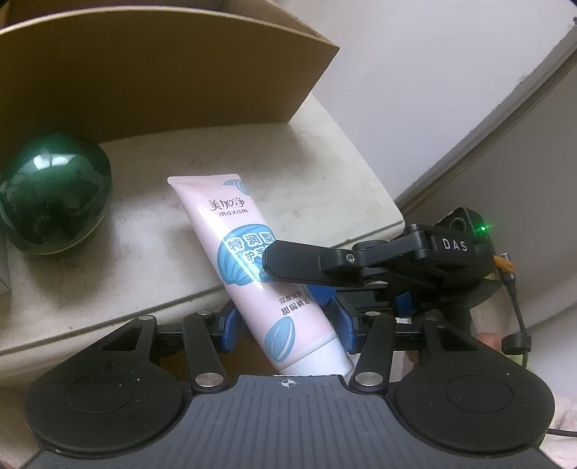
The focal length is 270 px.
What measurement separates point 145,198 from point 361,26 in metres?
0.666

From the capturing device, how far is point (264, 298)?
0.119m

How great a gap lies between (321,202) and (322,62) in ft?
0.456

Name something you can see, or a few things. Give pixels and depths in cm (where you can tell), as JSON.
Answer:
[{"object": "glossy dark green round jar", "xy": [54, 191]}, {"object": "brown cardboard box", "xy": [144, 72], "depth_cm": 14.1}, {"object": "white counter", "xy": [307, 169], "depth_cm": 26.5}, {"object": "pink hand-cream tube", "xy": [230, 223], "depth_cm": 13.1}]

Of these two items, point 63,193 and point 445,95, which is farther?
point 445,95

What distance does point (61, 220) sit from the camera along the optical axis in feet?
0.321

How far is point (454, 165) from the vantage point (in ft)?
1.740

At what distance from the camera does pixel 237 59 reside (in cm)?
17.6

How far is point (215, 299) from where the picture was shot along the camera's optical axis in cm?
16.1

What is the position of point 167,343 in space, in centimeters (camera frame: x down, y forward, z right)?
(3.9, 8.9, -4.5)

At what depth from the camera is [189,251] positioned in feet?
0.545

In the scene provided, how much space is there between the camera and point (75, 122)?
0.136 m

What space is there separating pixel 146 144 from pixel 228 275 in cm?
14.2

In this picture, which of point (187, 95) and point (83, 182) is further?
point (187, 95)

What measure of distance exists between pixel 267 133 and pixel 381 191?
15.3cm

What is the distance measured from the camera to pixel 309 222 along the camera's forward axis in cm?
22.9

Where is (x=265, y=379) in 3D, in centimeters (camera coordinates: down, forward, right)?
(3.7, 6.4, -0.6)

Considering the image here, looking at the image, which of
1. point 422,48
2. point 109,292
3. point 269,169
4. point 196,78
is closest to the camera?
point 109,292
